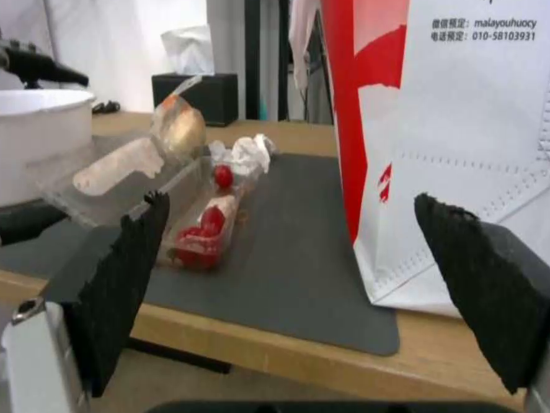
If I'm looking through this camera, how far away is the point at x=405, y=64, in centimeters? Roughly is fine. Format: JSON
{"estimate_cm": 21}
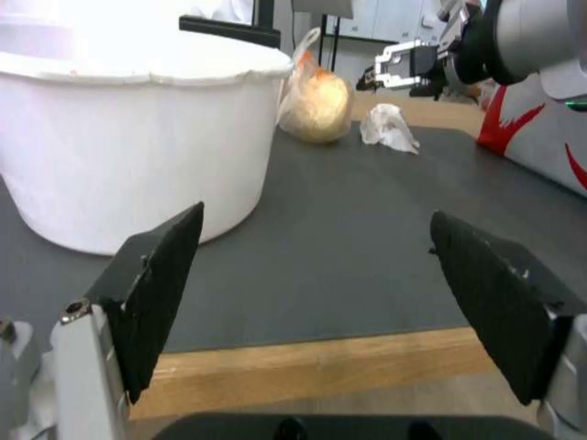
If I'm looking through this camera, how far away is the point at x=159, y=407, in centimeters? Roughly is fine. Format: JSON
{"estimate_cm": 15}
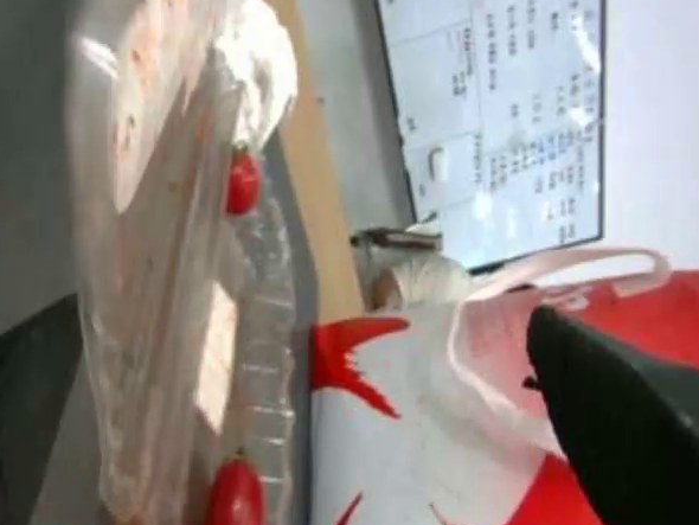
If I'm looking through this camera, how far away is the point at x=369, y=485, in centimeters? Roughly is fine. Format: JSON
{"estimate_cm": 37}
